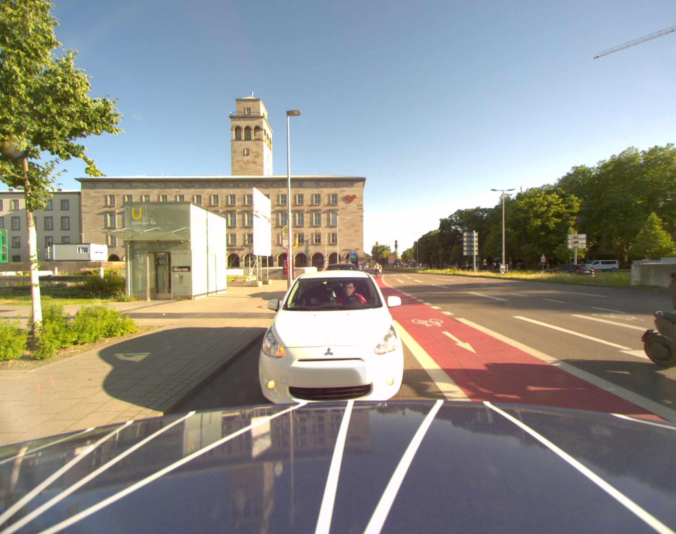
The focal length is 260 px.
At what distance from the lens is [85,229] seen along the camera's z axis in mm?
58007

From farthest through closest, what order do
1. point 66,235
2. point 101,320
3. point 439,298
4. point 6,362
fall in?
point 66,235 → point 439,298 → point 101,320 → point 6,362

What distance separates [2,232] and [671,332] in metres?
81.3

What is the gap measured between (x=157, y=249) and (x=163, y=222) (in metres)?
1.21

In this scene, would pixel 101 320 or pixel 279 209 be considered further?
pixel 279 209

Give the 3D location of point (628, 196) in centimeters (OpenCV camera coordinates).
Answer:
(5635, -1365, 4819)

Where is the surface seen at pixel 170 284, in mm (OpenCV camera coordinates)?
(-7108, 735, 11695)

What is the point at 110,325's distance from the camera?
6.26 m

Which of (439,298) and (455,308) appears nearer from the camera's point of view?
(455,308)

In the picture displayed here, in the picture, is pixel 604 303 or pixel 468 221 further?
pixel 468 221

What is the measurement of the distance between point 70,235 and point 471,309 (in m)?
83.0

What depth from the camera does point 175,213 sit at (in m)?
11.7

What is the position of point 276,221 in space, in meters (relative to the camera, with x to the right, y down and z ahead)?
(-12.61, -9.58, 56.55)

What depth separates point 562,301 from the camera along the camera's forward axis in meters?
9.87

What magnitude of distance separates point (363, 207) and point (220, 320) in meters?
50.7

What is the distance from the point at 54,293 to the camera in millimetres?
14248

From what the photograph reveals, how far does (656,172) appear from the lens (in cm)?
4901

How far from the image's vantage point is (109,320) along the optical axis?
614 centimetres

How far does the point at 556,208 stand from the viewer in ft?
163

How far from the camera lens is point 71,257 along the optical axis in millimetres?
46789

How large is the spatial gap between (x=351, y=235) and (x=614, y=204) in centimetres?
5219

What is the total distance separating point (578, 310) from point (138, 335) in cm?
1264

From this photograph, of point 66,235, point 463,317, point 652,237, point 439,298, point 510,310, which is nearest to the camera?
point 463,317
